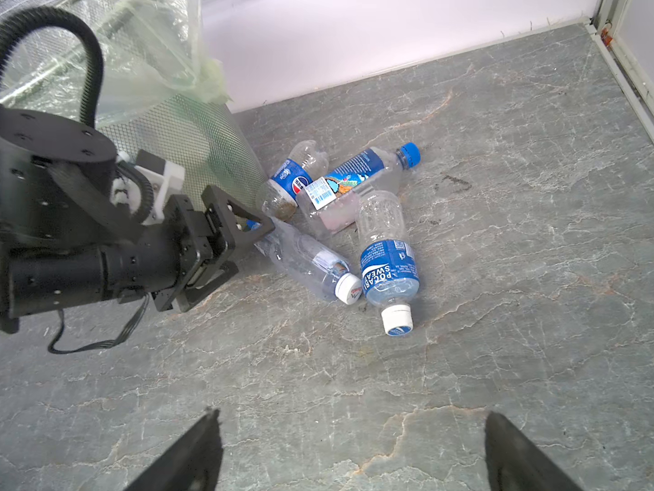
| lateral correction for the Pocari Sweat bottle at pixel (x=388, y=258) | Right |
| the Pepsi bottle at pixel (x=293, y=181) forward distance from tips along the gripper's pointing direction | 395 millimetres |
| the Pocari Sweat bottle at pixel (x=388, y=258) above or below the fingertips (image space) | Above |
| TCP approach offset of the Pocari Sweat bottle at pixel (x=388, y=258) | 233 millimetres |
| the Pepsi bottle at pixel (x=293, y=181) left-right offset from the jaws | Left 82 millimetres |
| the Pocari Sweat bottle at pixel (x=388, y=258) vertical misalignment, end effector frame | Down 64 millimetres |
